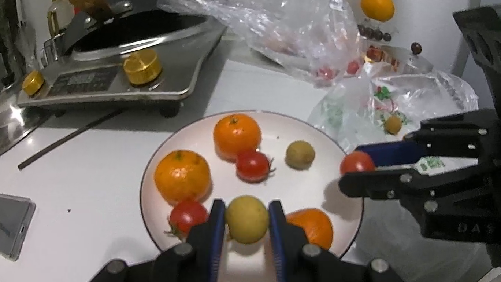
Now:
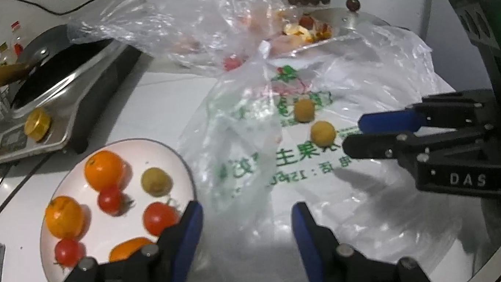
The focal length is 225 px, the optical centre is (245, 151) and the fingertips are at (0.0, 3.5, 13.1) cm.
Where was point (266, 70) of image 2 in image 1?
[370, 86]
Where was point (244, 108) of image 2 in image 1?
[354, 113]
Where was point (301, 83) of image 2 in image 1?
[392, 103]
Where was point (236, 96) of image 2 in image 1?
[348, 101]
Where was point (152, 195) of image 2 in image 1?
[294, 168]
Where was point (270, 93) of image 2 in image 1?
[372, 105]
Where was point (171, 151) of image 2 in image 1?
[317, 130]
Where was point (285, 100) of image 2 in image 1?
[383, 114]
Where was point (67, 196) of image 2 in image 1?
[193, 151]
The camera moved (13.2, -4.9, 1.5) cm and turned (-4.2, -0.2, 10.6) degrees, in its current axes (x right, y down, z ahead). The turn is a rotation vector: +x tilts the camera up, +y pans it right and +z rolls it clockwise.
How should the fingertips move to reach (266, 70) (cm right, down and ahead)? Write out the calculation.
Same point in image 1: (370, 86)
Lens distortion: too large to triangulate
Depth ≈ 24.6 cm
Right of the camera ≈ 2.4 cm
Down from the camera ≈ -9.3 cm
Offset = (right, down, depth) - fingertips = (2.4, -9.3, 24.6) - (0.0, 3.5, 13.1) = (2.4, -12.8, 11.5) cm
Would closing now pinch that exact spot? no
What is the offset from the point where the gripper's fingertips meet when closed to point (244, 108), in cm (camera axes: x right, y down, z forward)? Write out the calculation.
Same point in image 1: (354, 113)
Lens distortion: too large to triangulate
Depth ≈ 25.4 cm
Right of the camera = (x - centre x) · depth / focal length = (244 - 245) · 25.4 / 225 = -0.1 cm
Down from the camera = (y - centre y) · depth / focal length = (108 - 151) · 25.4 / 225 = -4.9 cm
Offset = (right, down, depth) - fingertips = (-0.1, -4.9, 25.4) - (0.0, 3.5, 13.1) = (-0.1, -8.4, 12.3) cm
Would closing now pinch that exact spot? no
